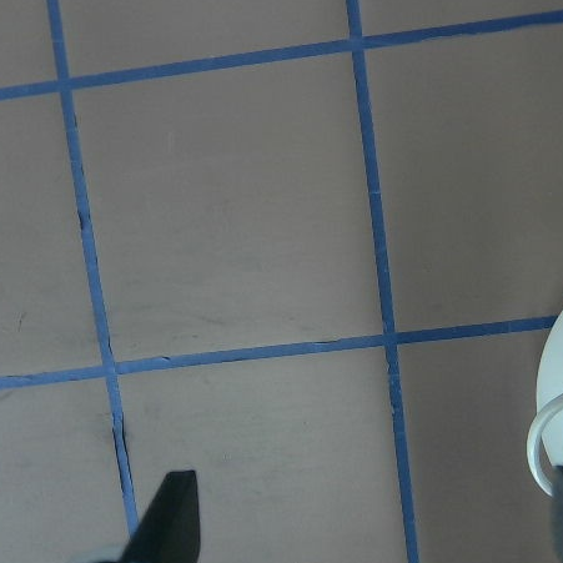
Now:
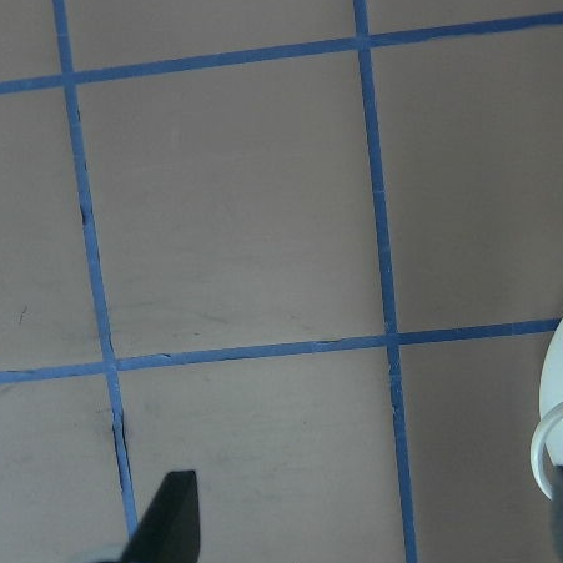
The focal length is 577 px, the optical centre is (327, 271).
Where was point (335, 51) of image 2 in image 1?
[329, 54]
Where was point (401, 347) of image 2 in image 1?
[399, 347]
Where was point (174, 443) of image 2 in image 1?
[174, 446]
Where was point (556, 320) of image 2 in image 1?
[552, 317]
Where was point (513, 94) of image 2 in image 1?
[506, 93]
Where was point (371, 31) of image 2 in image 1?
[364, 33]
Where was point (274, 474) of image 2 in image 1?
[274, 475]
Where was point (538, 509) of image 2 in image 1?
[537, 507]
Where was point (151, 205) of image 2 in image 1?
[148, 208]
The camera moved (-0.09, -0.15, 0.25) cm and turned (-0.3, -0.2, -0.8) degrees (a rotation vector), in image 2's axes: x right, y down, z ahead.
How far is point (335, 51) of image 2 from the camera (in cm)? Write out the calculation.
Match in image 1: (329, 54)
Lens distortion: small
Without the rotation = (329, 54) rotated by (0.3, 0.2, 0.8) degrees = (334, 51)
Disparity in x = 334 − 335 = -1 px, too small to triangulate
Depth ≈ 45.3 cm
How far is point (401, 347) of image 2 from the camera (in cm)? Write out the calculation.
Match in image 1: (399, 347)
Lens distortion: small
Without the rotation = (399, 347) rotated by (0.3, 0.2, 0.8) degrees = (400, 345)
Disparity in y = 345 − 347 = -2 px, too small to triangulate
Depth ≈ 47.5 cm
